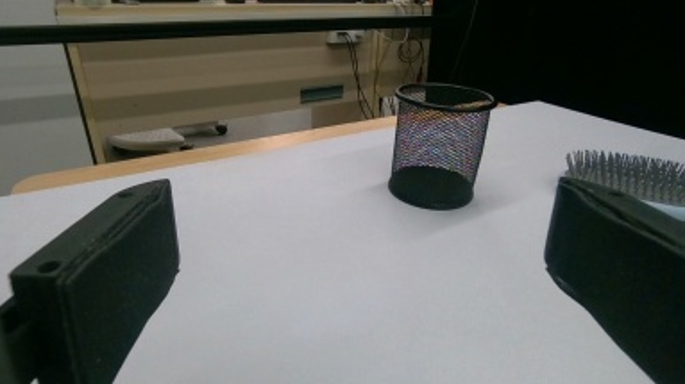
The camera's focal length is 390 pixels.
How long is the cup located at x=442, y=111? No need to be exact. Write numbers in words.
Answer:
twelve centimetres
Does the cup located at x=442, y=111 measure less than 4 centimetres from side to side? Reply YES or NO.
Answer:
NO
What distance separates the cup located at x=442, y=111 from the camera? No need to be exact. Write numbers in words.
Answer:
thirty-two centimetres
